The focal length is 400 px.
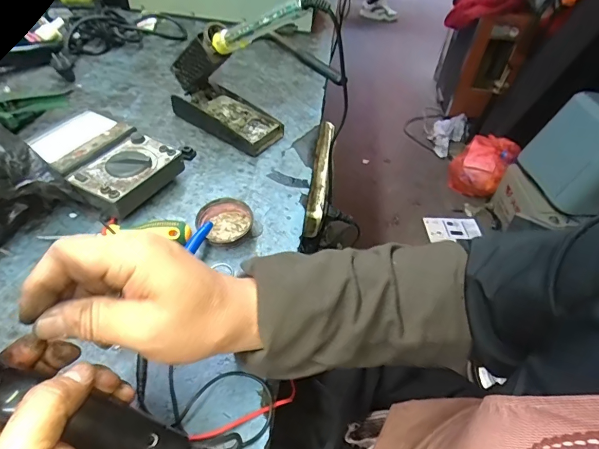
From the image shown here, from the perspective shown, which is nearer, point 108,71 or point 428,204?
point 108,71

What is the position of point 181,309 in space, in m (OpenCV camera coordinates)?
(-0.071, 0.051, 0.243)

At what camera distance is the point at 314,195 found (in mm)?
562

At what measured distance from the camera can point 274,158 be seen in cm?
56.2

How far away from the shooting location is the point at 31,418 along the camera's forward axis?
197mm

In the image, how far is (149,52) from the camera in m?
0.752

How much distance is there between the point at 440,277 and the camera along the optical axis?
0.332m

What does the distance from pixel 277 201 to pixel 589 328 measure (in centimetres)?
35.1

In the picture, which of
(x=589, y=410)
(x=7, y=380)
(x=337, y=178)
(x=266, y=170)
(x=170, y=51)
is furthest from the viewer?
(x=337, y=178)

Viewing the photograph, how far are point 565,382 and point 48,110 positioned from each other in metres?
0.670

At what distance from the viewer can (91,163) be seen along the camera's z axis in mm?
472

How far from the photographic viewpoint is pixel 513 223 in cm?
132.5

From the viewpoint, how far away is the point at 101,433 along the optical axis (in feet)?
0.773

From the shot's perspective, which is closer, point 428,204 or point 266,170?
point 266,170

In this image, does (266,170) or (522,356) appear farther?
(266,170)

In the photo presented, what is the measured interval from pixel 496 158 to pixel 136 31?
1447 mm

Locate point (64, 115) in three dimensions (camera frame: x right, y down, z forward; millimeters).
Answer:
(-341, -158, 585)

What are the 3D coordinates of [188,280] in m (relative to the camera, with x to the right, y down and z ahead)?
(-0.068, 0.035, 0.248)

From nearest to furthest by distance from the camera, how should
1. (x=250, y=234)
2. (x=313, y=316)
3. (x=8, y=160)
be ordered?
(x=313, y=316)
(x=8, y=160)
(x=250, y=234)

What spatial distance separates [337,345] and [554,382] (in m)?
0.137

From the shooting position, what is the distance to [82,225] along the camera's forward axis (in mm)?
455

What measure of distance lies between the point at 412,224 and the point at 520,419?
1420mm

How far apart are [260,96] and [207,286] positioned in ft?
1.595
